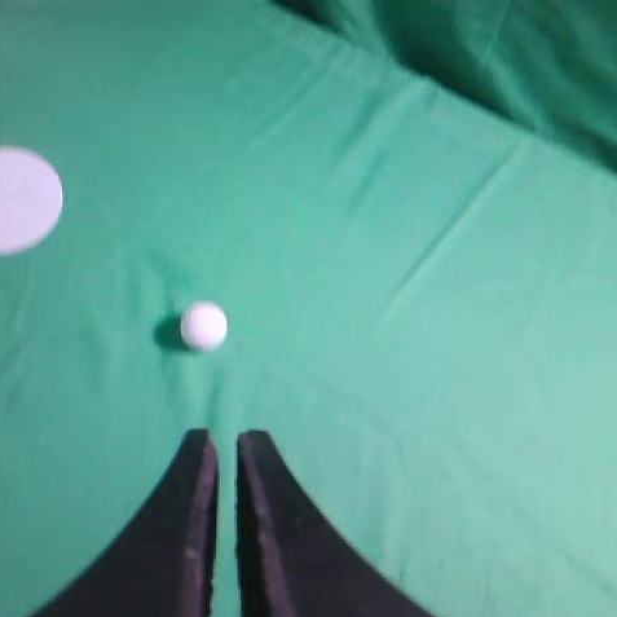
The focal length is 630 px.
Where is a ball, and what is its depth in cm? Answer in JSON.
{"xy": [205, 320], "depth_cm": 53.8}
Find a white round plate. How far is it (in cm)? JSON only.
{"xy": [0, 197], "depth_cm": 65.1}
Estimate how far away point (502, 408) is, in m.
0.53
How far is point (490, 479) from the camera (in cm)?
50.3
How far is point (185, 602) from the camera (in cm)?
6.6
